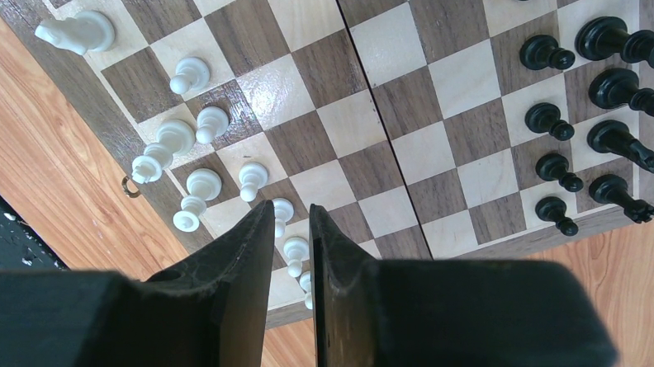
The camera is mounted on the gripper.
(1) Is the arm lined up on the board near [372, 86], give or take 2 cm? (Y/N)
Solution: N
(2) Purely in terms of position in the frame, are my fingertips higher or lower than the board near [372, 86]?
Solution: lower
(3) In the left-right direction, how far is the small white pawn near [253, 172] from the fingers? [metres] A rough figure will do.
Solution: left: 0.02 m
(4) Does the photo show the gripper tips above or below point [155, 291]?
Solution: above
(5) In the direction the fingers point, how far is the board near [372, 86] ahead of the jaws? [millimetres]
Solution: 60 mm
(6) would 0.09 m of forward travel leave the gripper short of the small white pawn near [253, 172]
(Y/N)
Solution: N
